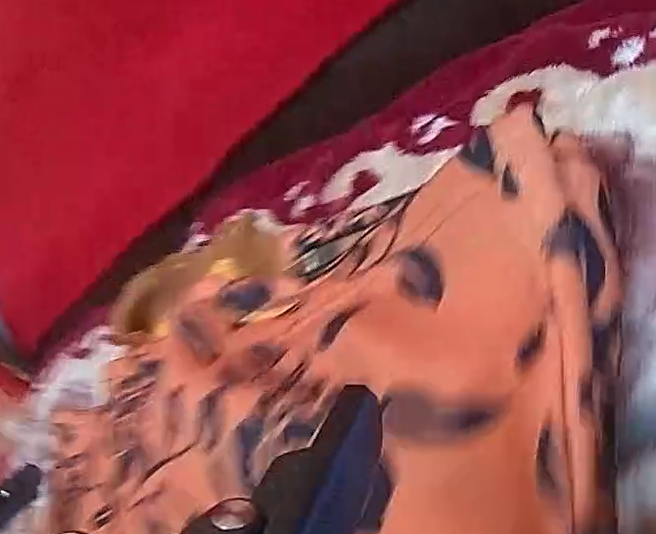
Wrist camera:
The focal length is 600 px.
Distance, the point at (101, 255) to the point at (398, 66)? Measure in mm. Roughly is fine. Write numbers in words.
Four hundred seventy-one millimetres.
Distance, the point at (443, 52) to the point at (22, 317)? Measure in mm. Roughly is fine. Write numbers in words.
Eight hundred thirty-seven millimetres.
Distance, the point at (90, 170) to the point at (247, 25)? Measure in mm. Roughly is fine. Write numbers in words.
Two hundred ninety millimetres.
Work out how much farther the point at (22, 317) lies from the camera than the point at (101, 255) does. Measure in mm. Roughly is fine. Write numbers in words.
Two hundred four millimetres.
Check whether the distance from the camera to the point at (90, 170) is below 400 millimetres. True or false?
False.
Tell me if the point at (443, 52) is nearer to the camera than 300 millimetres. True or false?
False.
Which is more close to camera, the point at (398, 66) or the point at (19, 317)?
The point at (398, 66).
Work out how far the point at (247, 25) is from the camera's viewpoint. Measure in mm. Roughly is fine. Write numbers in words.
Four hundred seventy-four millimetres.
